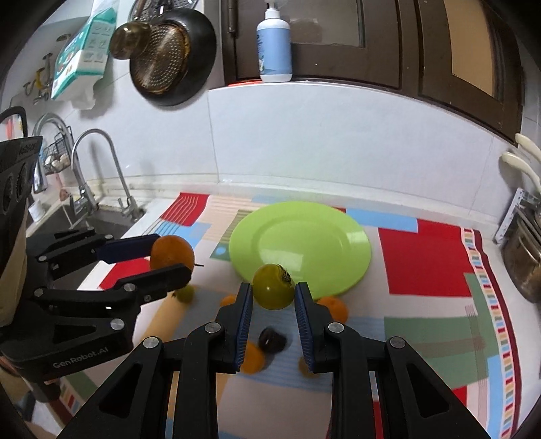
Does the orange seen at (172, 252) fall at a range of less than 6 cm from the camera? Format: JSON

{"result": false}

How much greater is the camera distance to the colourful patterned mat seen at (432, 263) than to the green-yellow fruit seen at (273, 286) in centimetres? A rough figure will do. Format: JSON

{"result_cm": 17}

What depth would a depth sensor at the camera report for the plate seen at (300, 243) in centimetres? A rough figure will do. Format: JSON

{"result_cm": 33}

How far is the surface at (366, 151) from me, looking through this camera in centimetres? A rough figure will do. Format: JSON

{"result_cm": 33}

